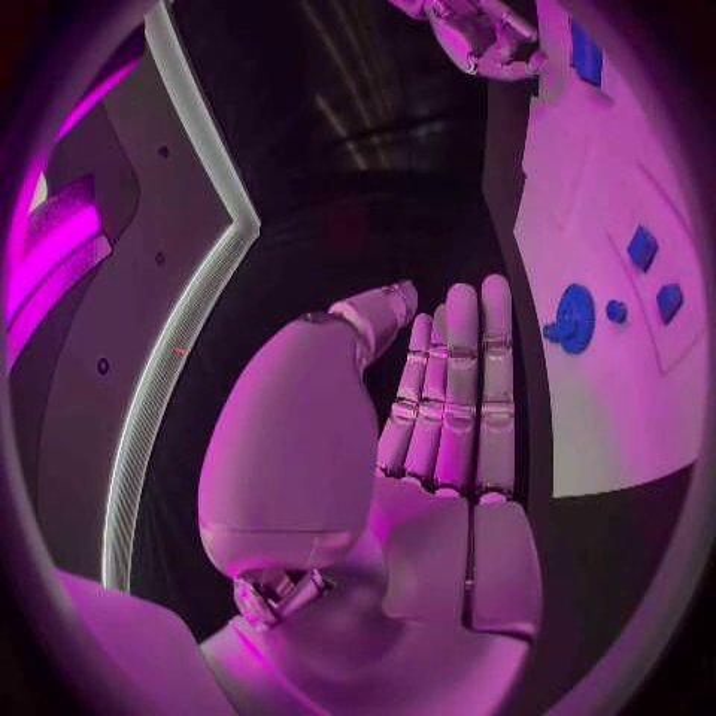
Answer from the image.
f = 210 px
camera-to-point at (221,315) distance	1096mm
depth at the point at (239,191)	1180mm
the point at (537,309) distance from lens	231mm
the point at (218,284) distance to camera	1201mm
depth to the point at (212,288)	1172mm
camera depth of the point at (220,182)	1065mm
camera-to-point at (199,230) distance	1041mm
